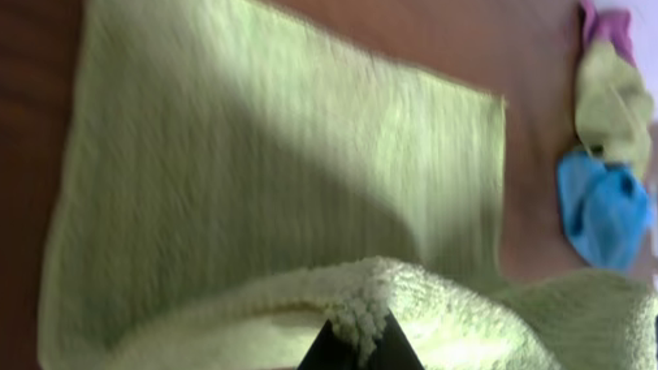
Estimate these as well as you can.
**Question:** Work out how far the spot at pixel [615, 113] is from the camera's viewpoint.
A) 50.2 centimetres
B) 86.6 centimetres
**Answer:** A

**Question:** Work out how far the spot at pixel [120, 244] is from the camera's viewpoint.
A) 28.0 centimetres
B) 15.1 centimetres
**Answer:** B

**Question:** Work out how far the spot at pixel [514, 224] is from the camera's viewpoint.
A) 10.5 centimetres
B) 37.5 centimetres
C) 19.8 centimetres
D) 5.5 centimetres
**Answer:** B

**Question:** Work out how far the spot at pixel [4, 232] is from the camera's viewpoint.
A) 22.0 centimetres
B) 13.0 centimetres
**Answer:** B

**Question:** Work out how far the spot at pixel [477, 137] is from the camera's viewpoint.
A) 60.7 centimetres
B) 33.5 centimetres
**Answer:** B

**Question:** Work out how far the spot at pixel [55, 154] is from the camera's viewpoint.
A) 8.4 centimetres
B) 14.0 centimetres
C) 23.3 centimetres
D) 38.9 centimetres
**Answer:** B

